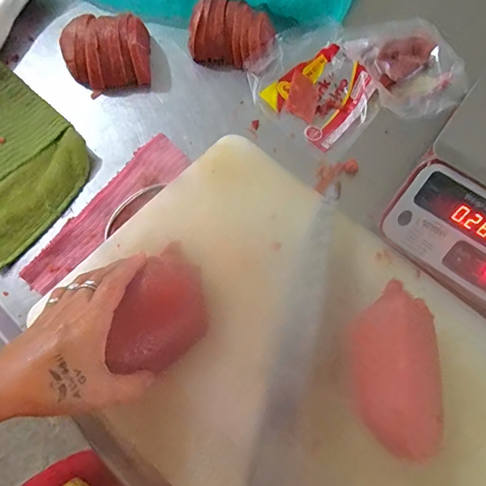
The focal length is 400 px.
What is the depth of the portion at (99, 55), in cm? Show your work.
Opposite edges: (62, 55), (150, 55)
Actual size ≈ 10.9 cm
Size in pixels = 150 − 62 = 88 px
Distance from the camera = focal length × actual size / size in pixels = 400 × 10.9 / 88 = 49.5 cm
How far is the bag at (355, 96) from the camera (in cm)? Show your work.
Opposite edges: (248, 83), (467, 83)
Actual size ≈ 27.2 cm
Size in pixels = 467 − 248 = 219 px
Distance from the camera = focal length × actual size / size in pixels = 400 × 27.2 / 219 = 49.7 cm
